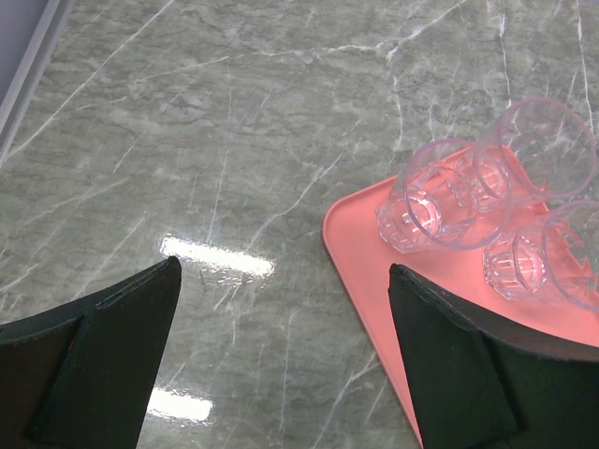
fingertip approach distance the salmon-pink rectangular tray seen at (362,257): 113 millimetres
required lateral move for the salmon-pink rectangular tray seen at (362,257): right
